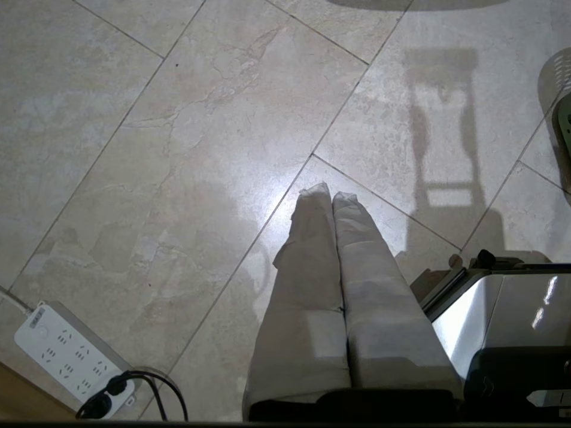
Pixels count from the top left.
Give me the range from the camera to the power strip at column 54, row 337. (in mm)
684 millimeters
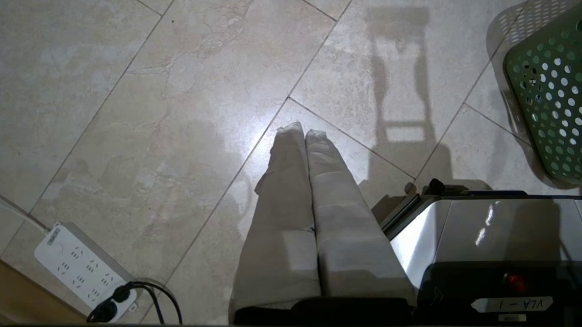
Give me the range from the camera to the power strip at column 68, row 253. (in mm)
683 millimeters
